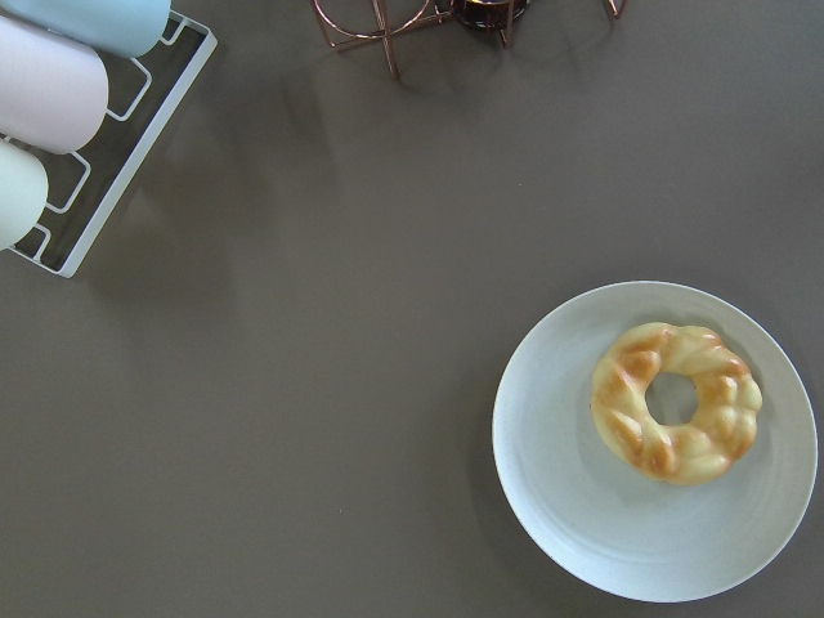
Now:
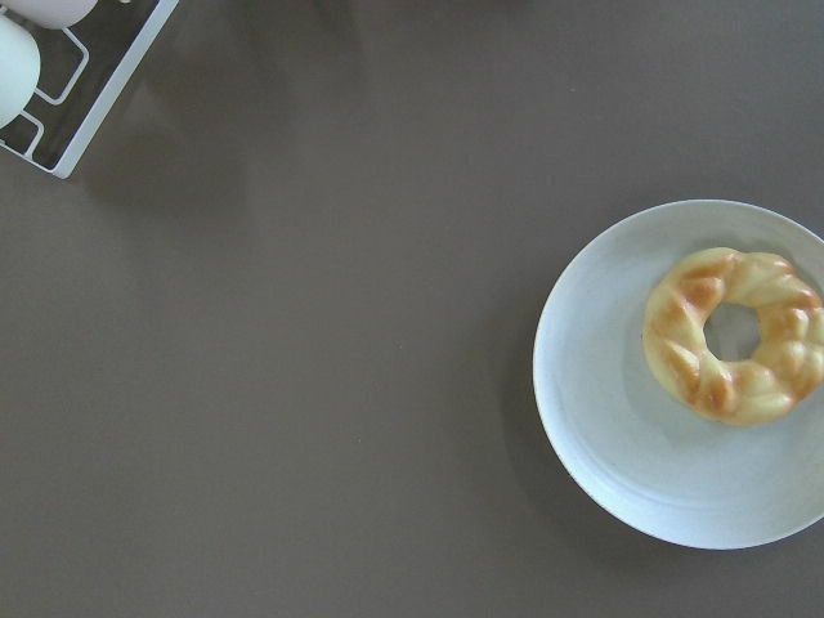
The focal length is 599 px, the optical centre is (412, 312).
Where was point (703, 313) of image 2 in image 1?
[643, 383]
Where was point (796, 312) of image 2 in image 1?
[726, 379]
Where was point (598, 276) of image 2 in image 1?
[549, 351]
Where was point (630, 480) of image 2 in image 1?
[588, 539]
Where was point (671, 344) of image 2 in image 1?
[615, 413]
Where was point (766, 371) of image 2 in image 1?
[702, 434]
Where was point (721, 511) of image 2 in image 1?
[672, 566]
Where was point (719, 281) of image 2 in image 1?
[655, 354]
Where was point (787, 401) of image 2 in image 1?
[723, 461]
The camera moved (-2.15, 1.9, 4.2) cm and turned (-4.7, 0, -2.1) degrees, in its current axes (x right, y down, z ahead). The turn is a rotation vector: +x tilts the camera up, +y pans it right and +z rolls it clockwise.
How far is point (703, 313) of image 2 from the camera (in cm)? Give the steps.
Same point in image 1: (643, 383)
Lens distortion: small
With the camera's turn undone = (643, 383) rotated by (4.7, 0, 2.1) degrees = (640, 342)
Disparity in x = 640 − 703 = -63 px
Pixels from centre = 640 − 412 = 228 px
Depth = (focal length × move right − pixels from centre × move ahead) ÷ disparity = (599 × (-2.15) − 228 × 4.2) ÷ (-63) = (-1287.85 − 957.6) ÷ (-63) = -2245.45 ÷ (-63) = 35.6 cm
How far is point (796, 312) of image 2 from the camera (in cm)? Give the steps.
Same point in image 1: (726, 379)
Lens distortion: small
With the camera's turn undone = (726, 379) rotated by (4.7, 0, 2.1) degrees = (722, 341)
Disparity in x = 722 − 796 = -74 px
Pixels from centre = 722 − 412 = 310 px
Depth = (focal length × move right − pixels from centre × move ahead) ÷ disparity = (599 × (-2.15) − 310 × 4.2) ÷ (-74) = (-1287.85 − 1302) ÷ (-74) = -2589.85 ÷ (-74) = 35.0 cm
